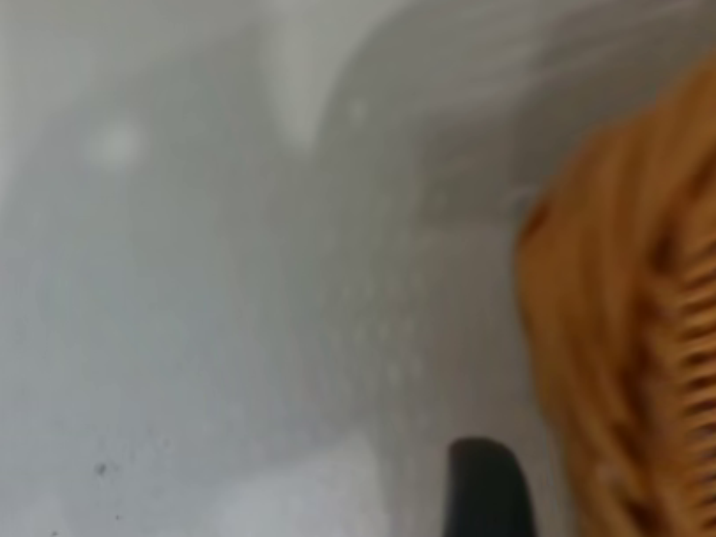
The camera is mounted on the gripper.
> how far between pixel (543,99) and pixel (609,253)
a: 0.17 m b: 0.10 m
b: 0.10 m
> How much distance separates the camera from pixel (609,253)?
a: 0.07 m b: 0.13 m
b: 0.13 m
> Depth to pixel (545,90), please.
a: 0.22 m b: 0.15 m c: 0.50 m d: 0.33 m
a: 0.22 m
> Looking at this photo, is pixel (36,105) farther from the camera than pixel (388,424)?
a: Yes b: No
b: No
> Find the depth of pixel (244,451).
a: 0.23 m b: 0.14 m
a: 0.23 m
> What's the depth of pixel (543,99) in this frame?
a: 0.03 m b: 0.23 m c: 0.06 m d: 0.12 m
b: 0.23 m
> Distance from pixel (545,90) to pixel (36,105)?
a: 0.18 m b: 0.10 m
b: 0.10 m
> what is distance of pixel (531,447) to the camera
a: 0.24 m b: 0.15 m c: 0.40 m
a: 0.24 m
